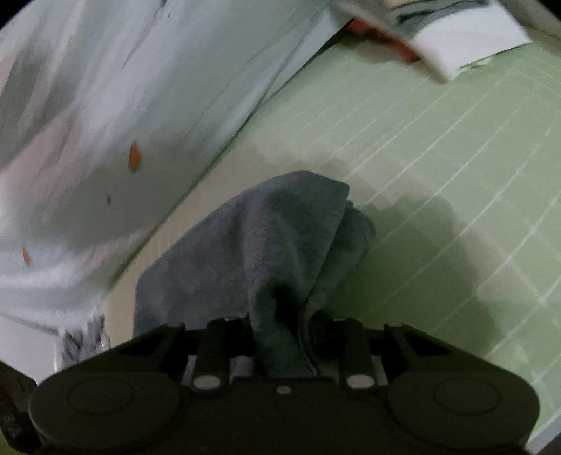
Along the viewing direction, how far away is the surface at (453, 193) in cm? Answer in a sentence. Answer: The photo places the surface at (453, 193) at a depth of 20.1 centimetres.
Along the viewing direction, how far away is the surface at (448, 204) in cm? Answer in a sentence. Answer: The photo places the surface at (448, 204) at a depth of 20.2 centimetres.
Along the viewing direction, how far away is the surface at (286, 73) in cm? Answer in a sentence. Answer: The photo places the surface at (286, 73) at a depth of 47.2 centimetres.
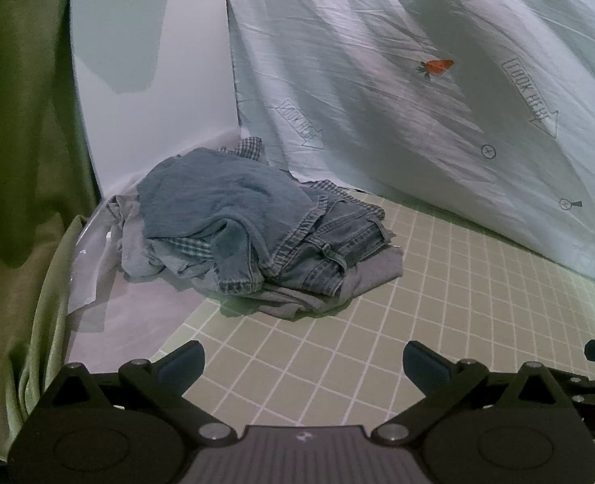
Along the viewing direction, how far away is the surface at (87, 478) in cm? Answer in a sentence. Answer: The photo places the surface at (87, 478) at a depth of 3.3 centimetres.
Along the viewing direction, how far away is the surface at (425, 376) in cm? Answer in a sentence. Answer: The photo places the surface at (425, 376) at a depth of 10.6 centimetres.
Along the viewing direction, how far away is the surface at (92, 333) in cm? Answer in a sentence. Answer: The photo places the surface at (92, 333) at a depth of 32.7 centimetres.
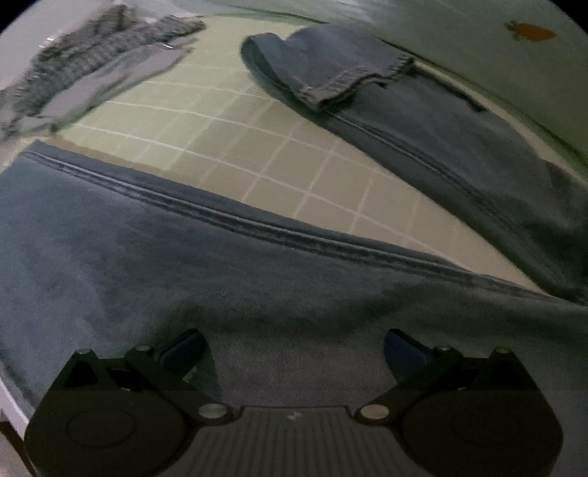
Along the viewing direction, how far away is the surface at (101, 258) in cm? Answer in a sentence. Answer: The photo places the surface at (101, 258) at a depth of 16.3 centimetres.
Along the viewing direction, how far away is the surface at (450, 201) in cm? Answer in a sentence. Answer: The photo places the surface at (450, 201) at a depth of 18.6 centimetres.
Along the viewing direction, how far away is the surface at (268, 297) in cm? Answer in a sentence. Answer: The photo places the surface at (268, 297) at a depth of 15.4 centimetres.
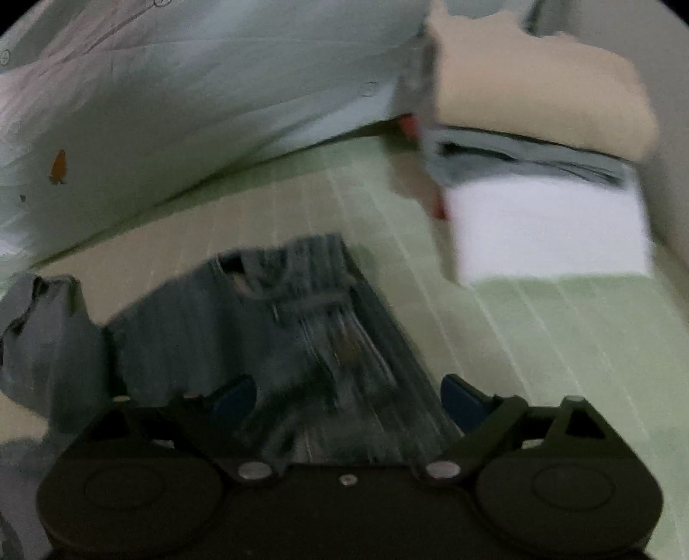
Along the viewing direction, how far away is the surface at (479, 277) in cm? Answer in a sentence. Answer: The photo places the surface at (479, 277) at a depth of 22.1 centimetres.
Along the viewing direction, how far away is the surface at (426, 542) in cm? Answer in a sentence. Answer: The photo places the surface at (426, 542) at a depth of 3.8 centimetres.
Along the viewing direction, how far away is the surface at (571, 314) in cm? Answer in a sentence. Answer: The photo places the surface at (571, 314) at a depth of 21.1 centimetres.
